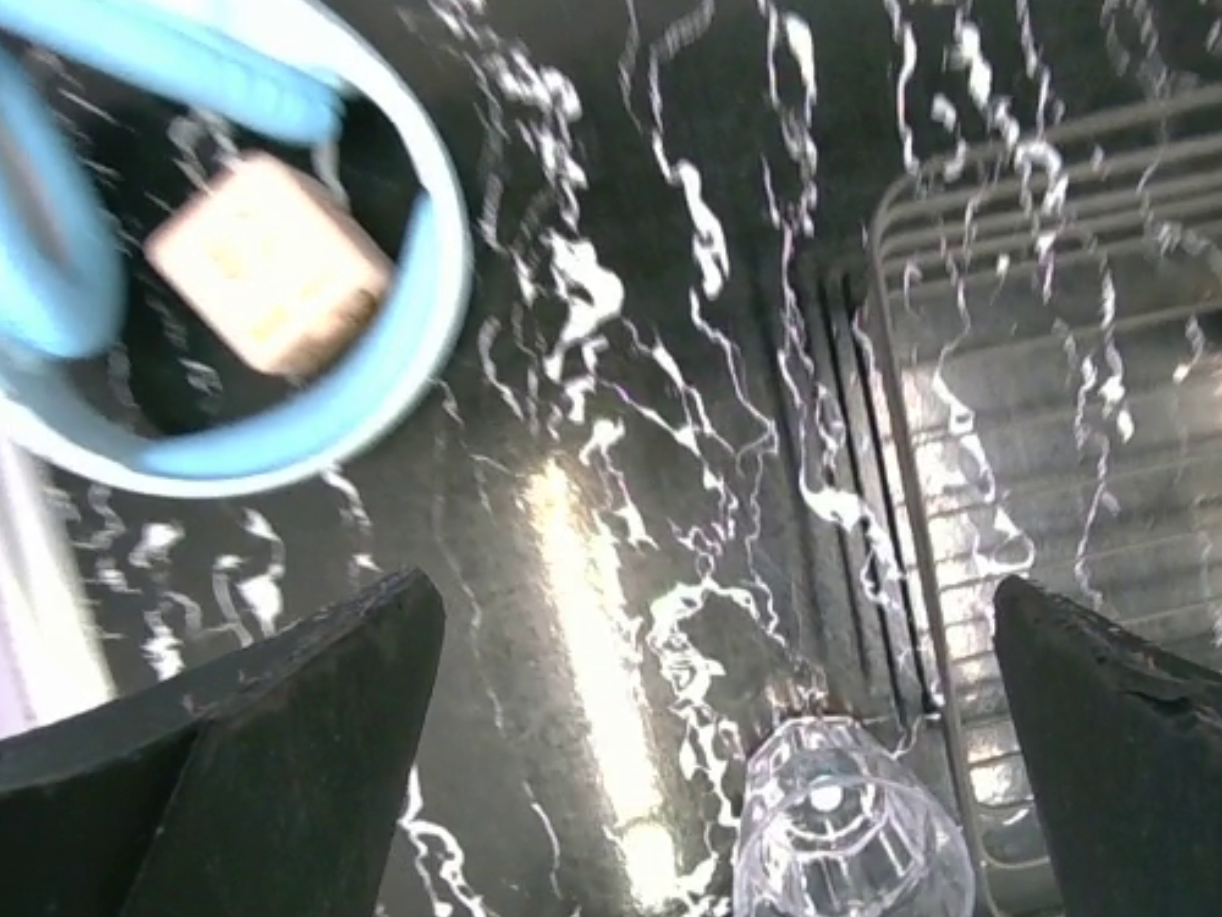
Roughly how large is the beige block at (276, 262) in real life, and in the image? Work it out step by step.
True size ≈ 6.1 cm
Edge pixels: (210, 326), (336, 207)
Size in the image = √((336 − 210)² + (326 − 207)²) = 173 px
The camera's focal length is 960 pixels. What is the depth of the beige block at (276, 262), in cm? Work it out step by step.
Distance = focal length × true size / size in the image = 960 × 6.1 / 173 = 33.8 cm
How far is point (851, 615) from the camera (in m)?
0.408
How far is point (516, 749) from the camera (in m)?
0.407
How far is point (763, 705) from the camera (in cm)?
41.0
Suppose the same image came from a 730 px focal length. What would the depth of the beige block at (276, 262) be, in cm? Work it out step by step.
Distance = focal length × true size / size in the image = 730 × 6.1 / 173 = 25.7 cm
